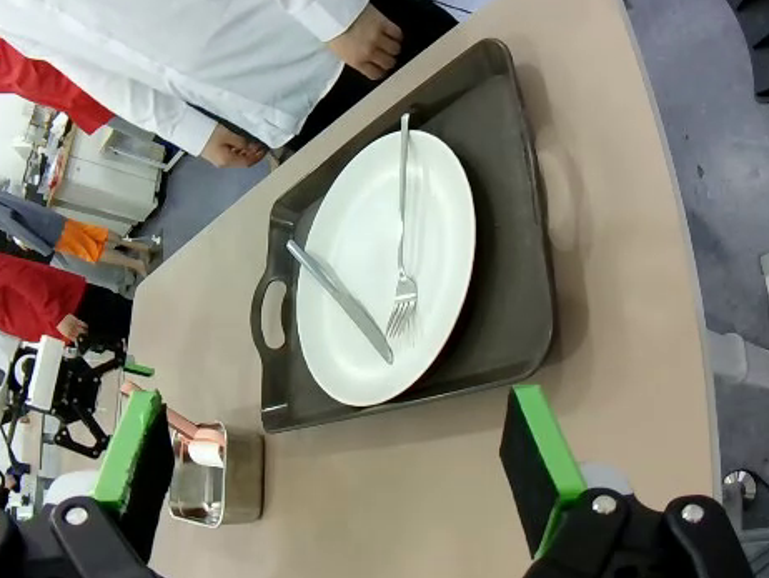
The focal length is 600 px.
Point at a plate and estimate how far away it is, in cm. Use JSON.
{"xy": [386, 274], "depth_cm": 54.9}
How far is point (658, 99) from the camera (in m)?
1.214
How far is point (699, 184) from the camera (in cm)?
109.1
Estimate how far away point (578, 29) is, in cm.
44.0
